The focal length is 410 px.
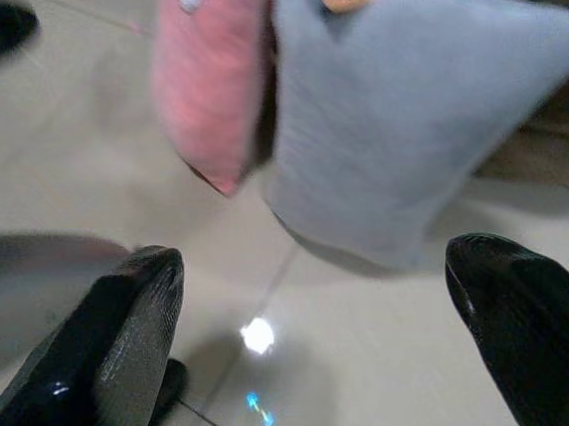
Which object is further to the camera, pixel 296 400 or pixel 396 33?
pixel 296 400

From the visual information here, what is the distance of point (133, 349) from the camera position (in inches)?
2.76

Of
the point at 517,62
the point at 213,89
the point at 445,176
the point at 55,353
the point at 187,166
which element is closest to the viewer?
the point at 55,353

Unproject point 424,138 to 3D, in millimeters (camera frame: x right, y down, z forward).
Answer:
(119, -64, 344)

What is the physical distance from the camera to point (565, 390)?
0.06 metres

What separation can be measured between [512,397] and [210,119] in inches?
21.23

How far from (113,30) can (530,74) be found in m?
0.82

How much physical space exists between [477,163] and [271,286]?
0.36 meters

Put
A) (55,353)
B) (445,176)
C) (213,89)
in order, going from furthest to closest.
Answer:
1. (213,89)
2. (445,176)
3. (55,353)

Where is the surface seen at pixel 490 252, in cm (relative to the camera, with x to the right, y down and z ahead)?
(4.4, 0.8, 8.6)

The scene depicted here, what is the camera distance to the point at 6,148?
0.80 m

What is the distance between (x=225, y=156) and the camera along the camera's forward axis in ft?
2.13

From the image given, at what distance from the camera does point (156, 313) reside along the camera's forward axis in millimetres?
83

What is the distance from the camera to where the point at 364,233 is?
0.47m

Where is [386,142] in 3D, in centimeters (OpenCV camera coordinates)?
(9.0, -6.3, 35.8)

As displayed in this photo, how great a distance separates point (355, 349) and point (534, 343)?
1.788 ft

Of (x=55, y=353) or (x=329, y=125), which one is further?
(x=329, y=125)

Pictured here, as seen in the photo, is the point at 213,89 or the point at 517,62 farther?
the point at 213,89

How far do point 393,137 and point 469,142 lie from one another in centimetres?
6.3

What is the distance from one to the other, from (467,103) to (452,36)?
2.10 inches

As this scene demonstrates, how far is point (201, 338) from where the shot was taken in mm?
591

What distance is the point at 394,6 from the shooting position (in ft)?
1.04

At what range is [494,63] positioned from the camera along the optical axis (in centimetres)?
30.8
